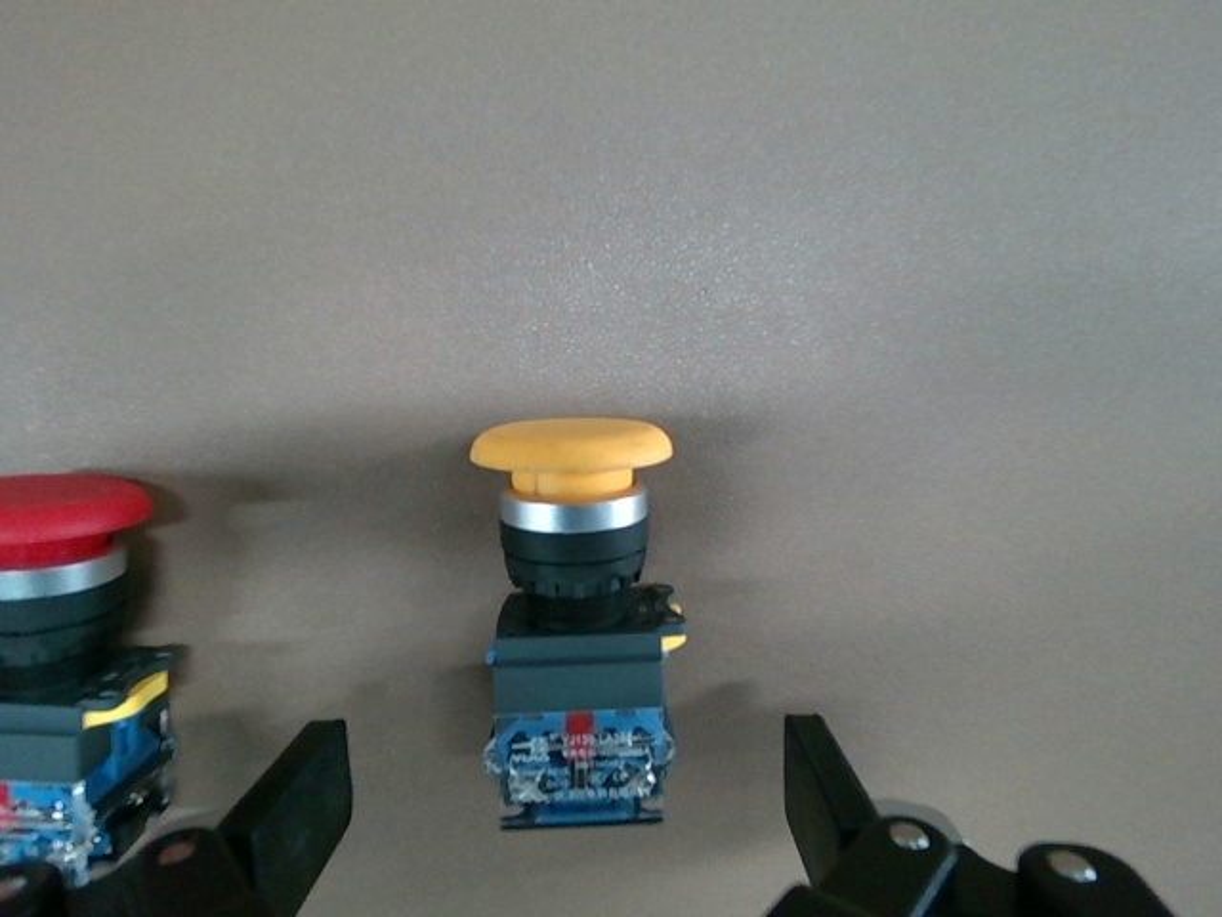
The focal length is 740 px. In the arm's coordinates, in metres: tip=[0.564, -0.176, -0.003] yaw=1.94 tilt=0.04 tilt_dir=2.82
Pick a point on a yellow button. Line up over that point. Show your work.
Yellow button: pixel (562, 459)
Going straight down, the gripper lands at: (566, 730)
Offset right in the picture ≈ 0.001 m
Offset up in the picture ≈ 0.063 m
Picture right, in the arm's axes = (cos(yaw), sin(yaw)) = (cos(1.94), sin(1.94)) = (-0.361, 0.933)
Picture up, in the arm's axes = (-sin(yaw), cos(yaw)) = (-0.933, -0.361)
Move = offset right * picture right + offset up * picture up = 0.001 * (-0.361, 0.933) + 0.063 * (-0.933, -0.361) = (-0.059, -0.022) m
New position = tip + move = (0.564, -0.176) + (-0.059, -0.022) = (0.505, -0.198) m
Distance to move = sqrt((-0.059)^2 + (-0.022)^2) = 0.063 m
Lined up before moving (within 0.02 m)? 0.063 >= 0.02, so no
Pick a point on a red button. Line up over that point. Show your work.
Red button: pixel (58, 516)
Going straight down, the gripper lands at: (566, 730)
Offset right in the picture ≈ -0.093 m
Offset up in the picture ≈ 0.053 m
Picture right, in the arm's axes = (cos(yaw), sin(yaw)) = (cos(1.94), sin(1.94)) = (-0.361, 0.933)
Picture up, in the arm's axes = (-sin(yaw), cos(yaw)) = (-0.933, -0.361)
Move = offset right * picture right + offset up * picture up = -0.093 * (-0.361, 0.933) + 0.053 * (-0.933, -0.361) = (-0.016, -0.106) m
New position = tip + move = (0.564, -0.176) + (-0.016, -0.106) = (0.548, -0.282) m
Distance to move = sqrt((-0.016)^2 + (-0.106)^2) = 0.107 m
Lined up before moving (within 0.02 m)? 0.107 >= 0.02, so no
